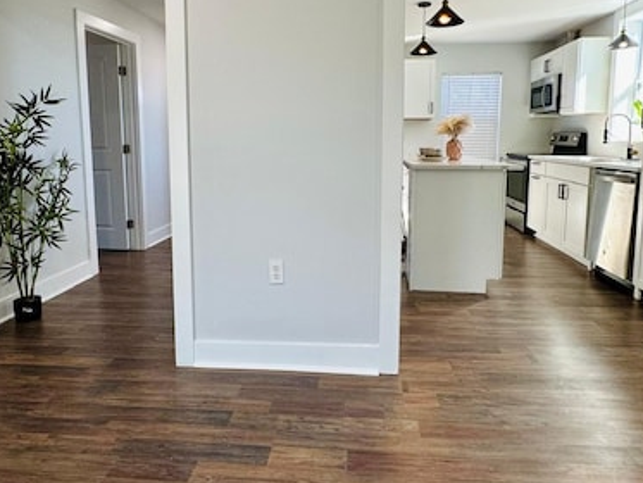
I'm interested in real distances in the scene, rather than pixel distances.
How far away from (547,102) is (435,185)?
3127 millimetres

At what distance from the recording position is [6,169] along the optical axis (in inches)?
104

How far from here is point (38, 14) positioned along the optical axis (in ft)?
10.1

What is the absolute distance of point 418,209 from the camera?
3.39 metres

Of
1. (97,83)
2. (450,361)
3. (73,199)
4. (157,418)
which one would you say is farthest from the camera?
(97,83)

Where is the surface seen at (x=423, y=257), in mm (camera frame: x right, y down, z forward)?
(755, 101, 3498)

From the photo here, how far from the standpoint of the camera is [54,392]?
7.27ft

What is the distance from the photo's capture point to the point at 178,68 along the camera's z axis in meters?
2.11

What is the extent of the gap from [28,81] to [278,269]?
7.47 ft

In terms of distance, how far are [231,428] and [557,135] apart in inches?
213

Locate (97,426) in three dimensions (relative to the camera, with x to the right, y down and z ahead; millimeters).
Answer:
(-887, 716, 1960)

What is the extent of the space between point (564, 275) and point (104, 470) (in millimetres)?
3604

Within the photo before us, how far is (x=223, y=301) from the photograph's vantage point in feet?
7.85

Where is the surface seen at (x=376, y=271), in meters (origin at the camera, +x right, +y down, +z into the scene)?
(0.26, 0.13, 2.26)

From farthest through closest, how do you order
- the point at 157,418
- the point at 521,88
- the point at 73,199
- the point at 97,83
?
the point at 521,88, the point at 97,83, the point at 73,199, the point at 157,418

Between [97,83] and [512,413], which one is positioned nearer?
[512,413]

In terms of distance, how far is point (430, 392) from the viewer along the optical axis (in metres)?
2.20

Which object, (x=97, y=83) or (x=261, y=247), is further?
(x=97, y=83)

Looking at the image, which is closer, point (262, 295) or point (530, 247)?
point (262, 295)

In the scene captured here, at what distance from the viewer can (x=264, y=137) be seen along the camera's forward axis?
218cm

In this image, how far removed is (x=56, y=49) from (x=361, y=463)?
339 cm

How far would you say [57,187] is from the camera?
3213mm

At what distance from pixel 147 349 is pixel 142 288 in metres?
1.12
